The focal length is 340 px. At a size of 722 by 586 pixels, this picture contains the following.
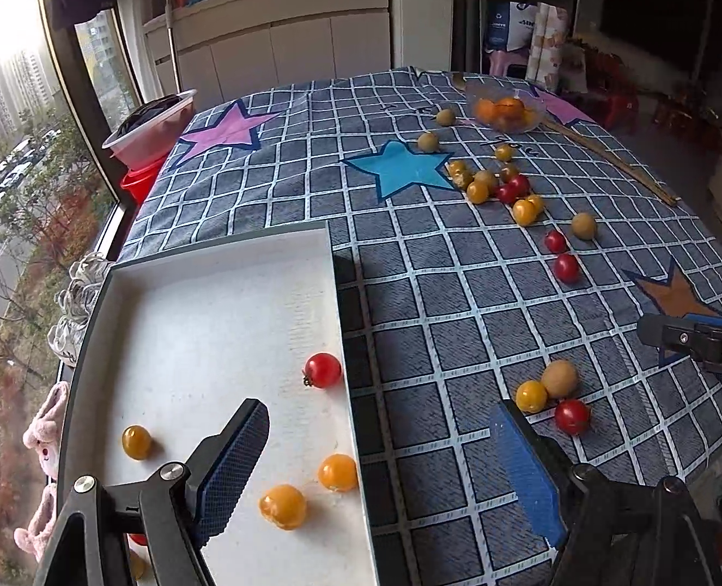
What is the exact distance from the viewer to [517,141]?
1.311 feet

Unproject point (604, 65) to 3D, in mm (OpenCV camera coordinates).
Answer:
(1660, -1650, 1479)

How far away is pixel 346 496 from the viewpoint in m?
0.16

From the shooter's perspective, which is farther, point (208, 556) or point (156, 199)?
point (156, 199)

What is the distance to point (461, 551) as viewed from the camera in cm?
13.4

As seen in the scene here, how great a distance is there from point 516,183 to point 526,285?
0.13 m

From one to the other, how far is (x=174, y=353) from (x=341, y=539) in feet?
0.58

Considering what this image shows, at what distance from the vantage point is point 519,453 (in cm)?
8.1

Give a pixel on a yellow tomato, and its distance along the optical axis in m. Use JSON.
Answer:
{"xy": [532, 396], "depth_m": 0.175}

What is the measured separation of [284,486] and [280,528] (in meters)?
0.03

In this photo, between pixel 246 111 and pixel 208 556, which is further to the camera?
pixel 246 111

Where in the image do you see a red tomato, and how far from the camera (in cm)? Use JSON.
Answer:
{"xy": [572, 416], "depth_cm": 16.1}

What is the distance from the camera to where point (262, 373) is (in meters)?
0.21

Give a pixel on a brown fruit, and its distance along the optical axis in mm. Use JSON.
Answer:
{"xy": [560, 378], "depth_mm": 175}

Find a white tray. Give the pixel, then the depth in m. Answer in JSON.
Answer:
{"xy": [201, 290], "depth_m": 0.261}

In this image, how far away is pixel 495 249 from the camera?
0.888ft

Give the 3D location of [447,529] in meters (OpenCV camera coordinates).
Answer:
(0.046, 0.127, 0.144)

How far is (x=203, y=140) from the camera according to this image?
0.48m

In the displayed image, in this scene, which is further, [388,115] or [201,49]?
[201,49]

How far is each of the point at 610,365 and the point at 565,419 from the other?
0.229ft

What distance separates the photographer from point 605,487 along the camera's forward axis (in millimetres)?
55
